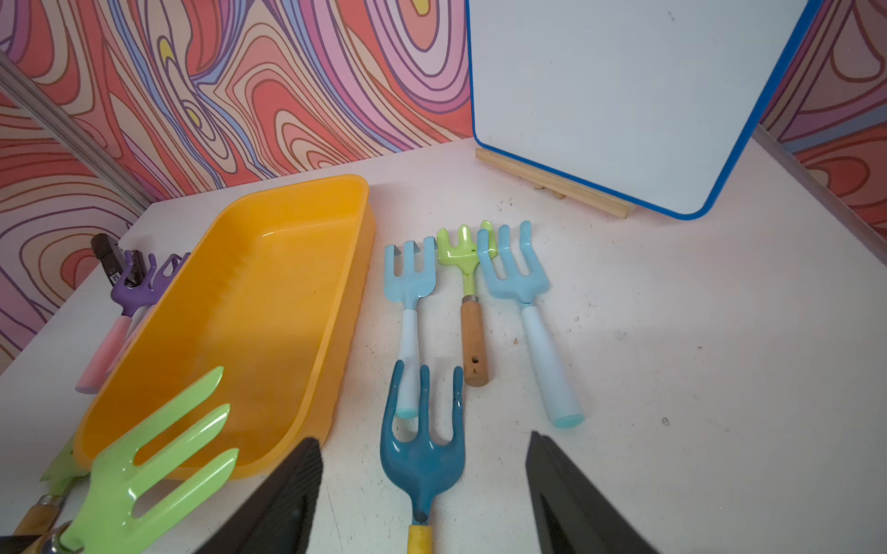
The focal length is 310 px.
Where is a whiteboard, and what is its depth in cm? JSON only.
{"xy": [620, 93], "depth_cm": 28.3}
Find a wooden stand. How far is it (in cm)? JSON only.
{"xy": [543, 179], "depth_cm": 38.6}
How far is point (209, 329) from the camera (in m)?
0.423
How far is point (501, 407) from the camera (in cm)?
28.0
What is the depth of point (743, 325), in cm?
27.1
